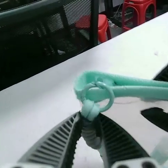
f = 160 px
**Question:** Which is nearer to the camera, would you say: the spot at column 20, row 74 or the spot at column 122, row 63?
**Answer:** Should be the spot at column 122, row 63.

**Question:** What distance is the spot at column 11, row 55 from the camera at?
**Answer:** 60.0cm from the camera.

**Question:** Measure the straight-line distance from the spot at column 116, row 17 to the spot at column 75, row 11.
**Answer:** ~177.4cm

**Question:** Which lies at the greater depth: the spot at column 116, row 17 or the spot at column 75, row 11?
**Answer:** That's the spot at column 116, row 17.

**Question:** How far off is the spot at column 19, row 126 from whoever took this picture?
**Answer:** Its depth is about 39.7cm.

